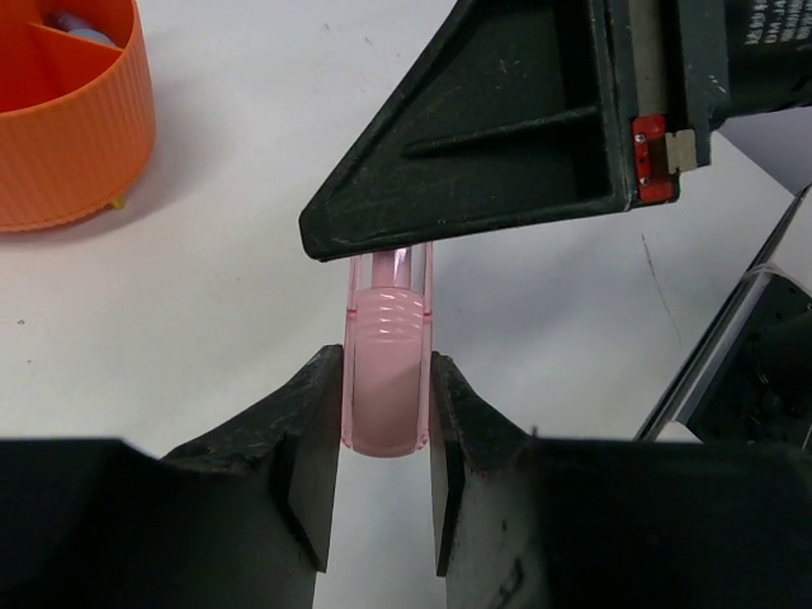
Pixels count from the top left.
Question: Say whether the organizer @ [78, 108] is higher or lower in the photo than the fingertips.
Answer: Higher.

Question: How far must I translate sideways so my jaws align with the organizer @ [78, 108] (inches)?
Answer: Left 5.5 in.

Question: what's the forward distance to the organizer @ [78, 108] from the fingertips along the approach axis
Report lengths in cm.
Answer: Roughly 12.4 cm.

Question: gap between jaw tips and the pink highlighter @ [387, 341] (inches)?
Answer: Roughly 0.3 in.

